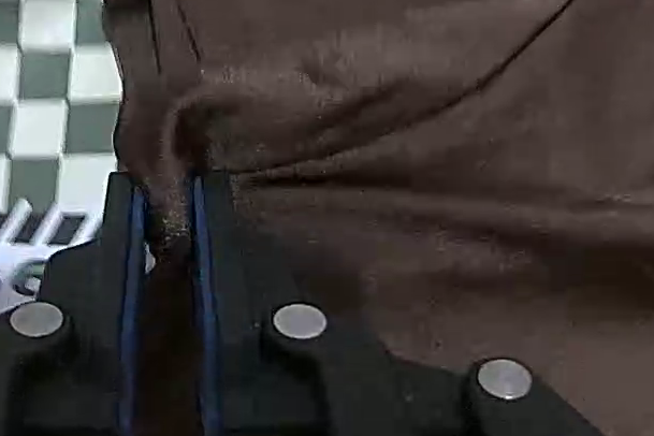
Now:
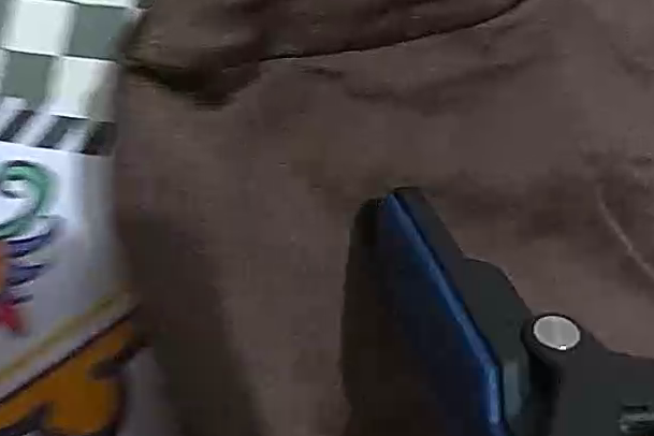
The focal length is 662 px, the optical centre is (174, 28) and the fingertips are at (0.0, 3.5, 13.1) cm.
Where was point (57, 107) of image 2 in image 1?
[64, 206]
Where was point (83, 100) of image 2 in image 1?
[87, 196]
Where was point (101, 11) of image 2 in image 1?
[96, 106]
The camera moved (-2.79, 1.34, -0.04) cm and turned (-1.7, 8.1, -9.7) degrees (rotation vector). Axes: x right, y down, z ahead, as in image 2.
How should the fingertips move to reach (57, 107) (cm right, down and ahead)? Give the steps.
Same point in image 1: (64, 206)
Lens distortion: small
Corrected for the turn = (64, 206) rotated by (1.7, -8.1, 9.7) degrees = (-62, 162)
Parallax in x = -62 − 57 = -119 px
Pixels from centre = -62 − 174 = -236 px
Depth = (focal length × move right − pixels from centre × move ahead) ÷ parallax = (662 × (-2.79) − (-236) × (-0.04)) ÷ (-119) = (-1846.98 − 9.44) ÷ (-119) = -1856.42 ÷ (-119) = 15.6 cm
Right of the camera = (x − centre x) × depth ÷ focal length = (57 − 174) × 15.6 ÷ 662 = -2.8 cm
Down from the camera = (y − centre y) × depth ÷ focal length = (107 − 28) × 15.6 ÷ 662 = 1.9 cm
From the fingertips = (right, down, depth) − fingertips = (-2.8, 1.9, 15.6) − (0.0, 3.5, 13.1) = (-2.8, -1.6, 2.5) cm
Between the fingers? no
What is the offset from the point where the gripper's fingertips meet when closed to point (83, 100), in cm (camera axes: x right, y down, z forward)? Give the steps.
Same point in image 1: (87, 196)
Lens distortion: small
Corrected for the turn = (87, 196) rotated by (1.7, -8.1, 9.7) degrees = (-36, 155)
Parallax in x = -36 − 83 = -119 px
Pixels from centre = -36 − 174 = -210 px
Depth = (focal length × move right − pixels from centre × move ahead) ÷ parallax = (662 × (-2.79) − (-210) × (-0.04)) ÷ (-119) = (-1846.98 − 8.4) ÷ (-119) = -1855.38 ÷ (-119) = 15.6 cm
Right of the camera = (x − centre x) × depth ÷ focal length = (83 − 174) × 15.6 ÷ 662 = -2.1 cm
Down from the camera = (y − centre y) × depth ÷ focal length = (100 − 28) × 15.6 ÷ 662 = 1.7 cm
From the fingertips = (right, down, depth) − fingertips = (-2.1, 1.7, 15.6) − (0.0, 3.5, 13.1) = (-2.1, -1.8, 2.5) cm
Between the fingers? no
